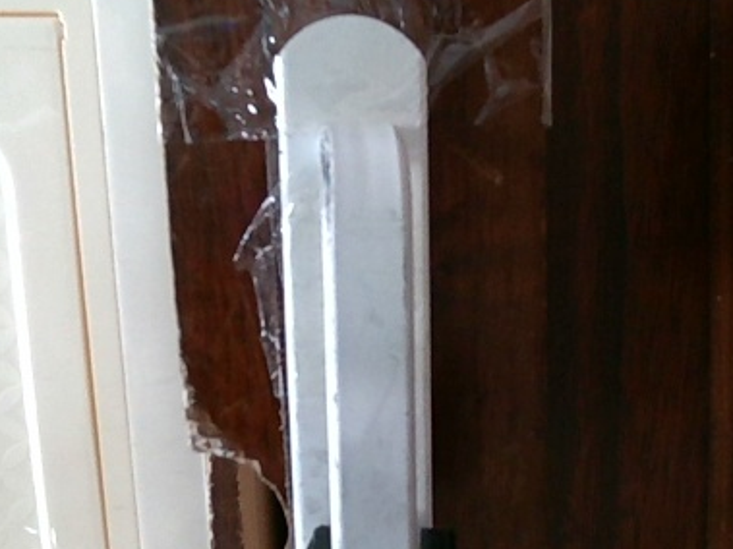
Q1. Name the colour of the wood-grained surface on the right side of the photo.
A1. The wood-grained surface is dark reddish brown.

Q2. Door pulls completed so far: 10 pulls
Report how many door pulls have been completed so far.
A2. So far, 10 pulls have been completed.

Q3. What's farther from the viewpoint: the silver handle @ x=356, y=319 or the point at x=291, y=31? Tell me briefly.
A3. The point at x=291, y=31 is more distant.

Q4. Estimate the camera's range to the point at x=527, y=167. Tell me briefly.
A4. Approximately 17.4 centimeters.

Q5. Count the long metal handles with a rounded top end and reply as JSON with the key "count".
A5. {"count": 1}

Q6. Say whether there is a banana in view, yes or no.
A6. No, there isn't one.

